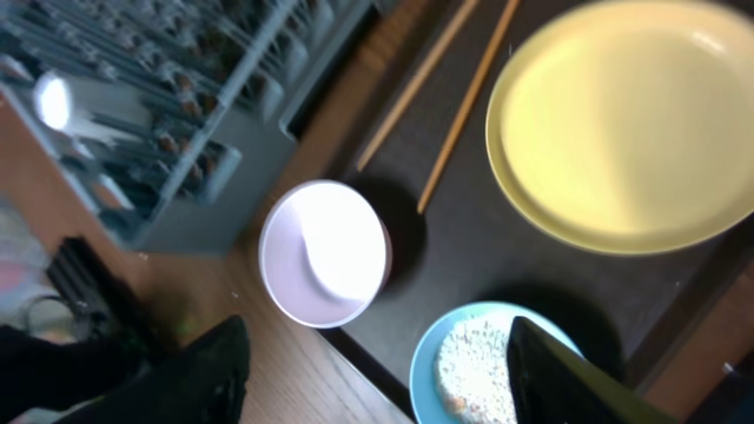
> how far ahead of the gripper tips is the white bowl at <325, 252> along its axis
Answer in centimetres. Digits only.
24.2
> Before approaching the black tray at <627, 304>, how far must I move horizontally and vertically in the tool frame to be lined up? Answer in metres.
right: 0.179, down: 0.101
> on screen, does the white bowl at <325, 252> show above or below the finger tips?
above
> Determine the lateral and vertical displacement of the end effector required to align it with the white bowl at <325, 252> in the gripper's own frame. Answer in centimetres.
left: 4.7, down: 11.7
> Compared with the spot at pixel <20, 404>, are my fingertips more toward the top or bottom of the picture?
top
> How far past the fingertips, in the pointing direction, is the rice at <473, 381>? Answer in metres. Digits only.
0.136
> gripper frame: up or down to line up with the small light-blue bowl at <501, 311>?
down
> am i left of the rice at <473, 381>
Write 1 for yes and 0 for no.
1
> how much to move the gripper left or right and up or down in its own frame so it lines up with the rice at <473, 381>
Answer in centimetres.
right: 7.4, down: 16.5
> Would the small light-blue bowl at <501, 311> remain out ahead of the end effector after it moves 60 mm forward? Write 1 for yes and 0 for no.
1
